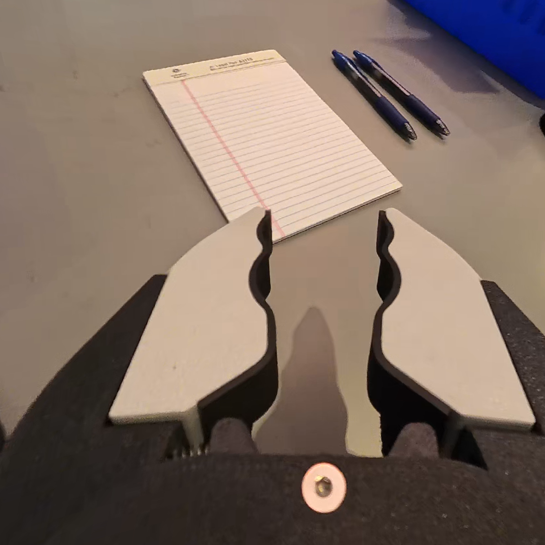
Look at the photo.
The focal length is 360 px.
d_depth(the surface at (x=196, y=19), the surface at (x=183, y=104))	7.6cm
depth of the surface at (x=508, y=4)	30.6cm
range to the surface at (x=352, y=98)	31.2cm
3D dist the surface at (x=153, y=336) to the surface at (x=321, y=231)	17.0cm
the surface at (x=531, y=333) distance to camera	7.3cm
